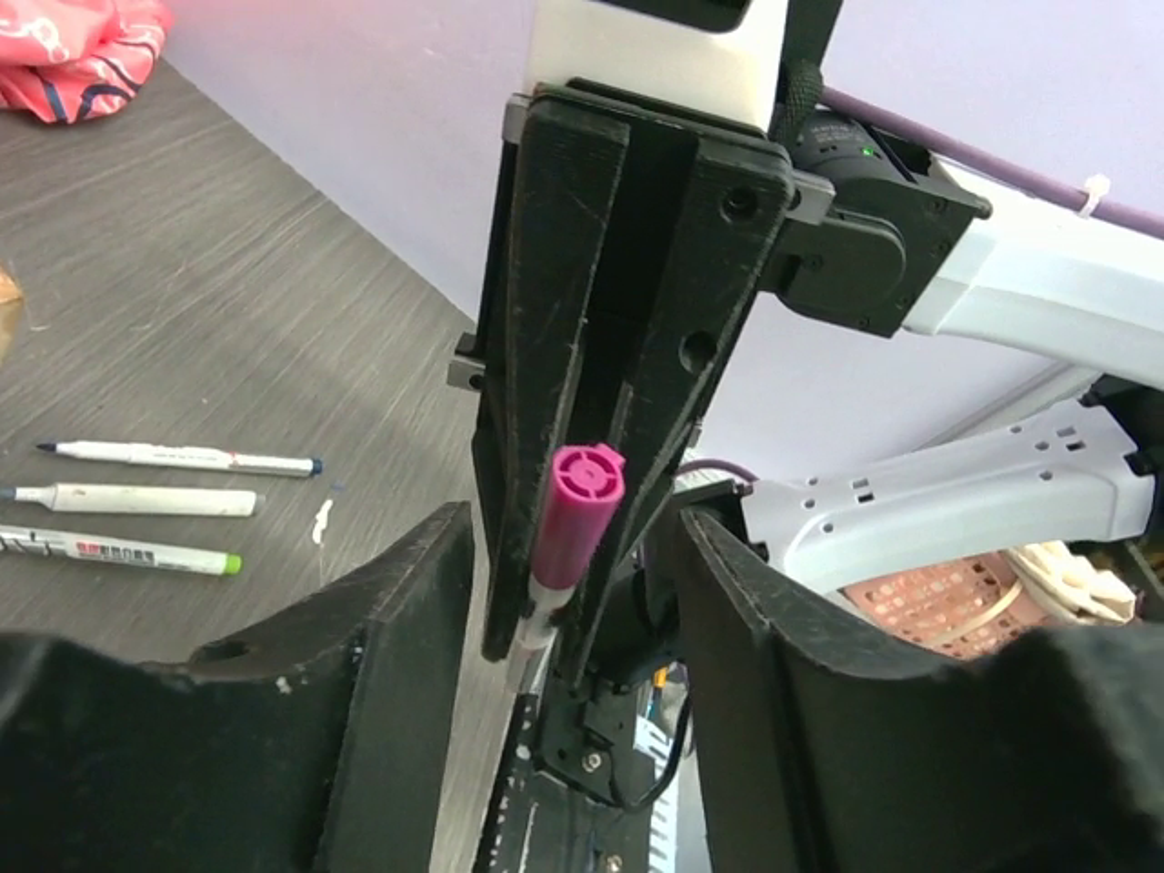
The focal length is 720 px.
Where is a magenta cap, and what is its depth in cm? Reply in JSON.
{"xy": [588, 490], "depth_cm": 11.4}
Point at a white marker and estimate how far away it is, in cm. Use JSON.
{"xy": [122, 453], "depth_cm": 33.7}
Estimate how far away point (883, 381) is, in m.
0.677
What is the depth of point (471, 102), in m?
0.574
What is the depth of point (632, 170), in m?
0.158
